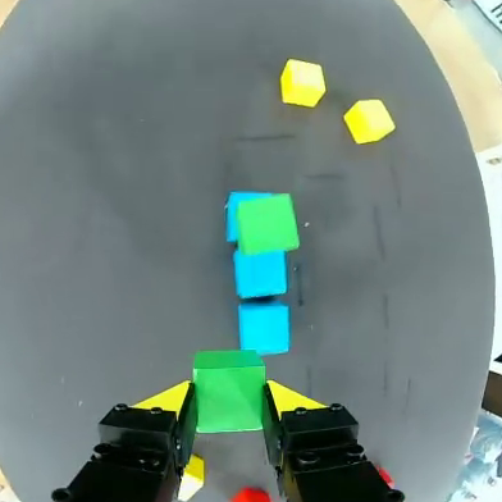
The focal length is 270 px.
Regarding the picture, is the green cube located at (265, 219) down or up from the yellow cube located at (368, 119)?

Down.

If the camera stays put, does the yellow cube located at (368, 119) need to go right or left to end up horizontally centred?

Left.

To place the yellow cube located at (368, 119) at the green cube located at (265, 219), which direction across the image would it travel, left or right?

Left.

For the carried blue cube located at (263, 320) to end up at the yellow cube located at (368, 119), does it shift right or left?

Right.

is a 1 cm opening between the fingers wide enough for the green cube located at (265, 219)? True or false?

False.

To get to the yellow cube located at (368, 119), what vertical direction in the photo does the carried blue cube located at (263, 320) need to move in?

Up.

